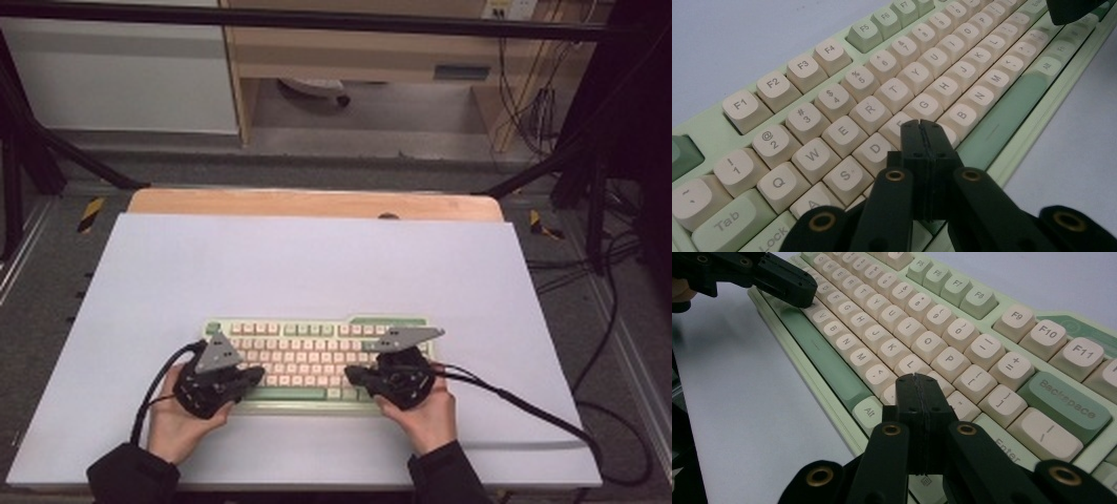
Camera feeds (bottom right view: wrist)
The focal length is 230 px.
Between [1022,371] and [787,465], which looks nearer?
[1022,371]

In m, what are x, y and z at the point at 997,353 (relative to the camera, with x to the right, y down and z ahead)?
(0.058, -0.014, 0.128)

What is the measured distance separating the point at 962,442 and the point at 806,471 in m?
0.040

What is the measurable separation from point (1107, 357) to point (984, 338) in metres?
0.061

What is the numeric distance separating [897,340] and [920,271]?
0.203ft

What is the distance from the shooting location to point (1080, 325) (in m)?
0.131

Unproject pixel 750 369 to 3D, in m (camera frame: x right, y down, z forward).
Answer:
(-0.130, -0.007, 0.204)

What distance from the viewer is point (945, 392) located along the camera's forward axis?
0.420 feet

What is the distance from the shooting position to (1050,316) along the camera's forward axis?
5.46 inches

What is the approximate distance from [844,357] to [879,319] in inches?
1.55

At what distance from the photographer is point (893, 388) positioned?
13.4 centimetres

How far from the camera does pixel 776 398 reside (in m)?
0.182

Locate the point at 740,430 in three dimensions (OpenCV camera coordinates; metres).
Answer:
(-0.117, 0.040, 0.173)

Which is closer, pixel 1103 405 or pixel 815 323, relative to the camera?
pixel 1103 405

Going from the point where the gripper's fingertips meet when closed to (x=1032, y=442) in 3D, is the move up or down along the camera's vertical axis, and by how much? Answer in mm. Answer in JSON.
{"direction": "down", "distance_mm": 24}

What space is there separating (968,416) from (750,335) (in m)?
0.225

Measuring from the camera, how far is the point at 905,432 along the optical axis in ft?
0.219

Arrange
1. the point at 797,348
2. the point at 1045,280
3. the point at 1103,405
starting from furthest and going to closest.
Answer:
1. the point at 1045,280
2. the point at 797,348
3. the point at 1103,405

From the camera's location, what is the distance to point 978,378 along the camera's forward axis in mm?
126

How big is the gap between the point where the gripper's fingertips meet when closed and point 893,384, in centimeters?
2.5

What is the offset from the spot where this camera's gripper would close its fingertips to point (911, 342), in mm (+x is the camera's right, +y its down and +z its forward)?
(3, -30, 39)

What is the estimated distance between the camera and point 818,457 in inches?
5.95

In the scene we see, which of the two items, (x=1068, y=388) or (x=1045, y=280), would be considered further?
(x=1045, y=280)

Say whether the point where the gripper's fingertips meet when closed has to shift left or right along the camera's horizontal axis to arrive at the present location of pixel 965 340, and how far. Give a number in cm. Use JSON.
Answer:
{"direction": "right", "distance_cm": 3.4}

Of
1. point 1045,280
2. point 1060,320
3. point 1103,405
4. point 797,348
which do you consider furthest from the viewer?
point 1045,280

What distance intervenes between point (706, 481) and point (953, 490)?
6.96 inches

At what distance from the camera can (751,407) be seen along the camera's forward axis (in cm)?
18.2
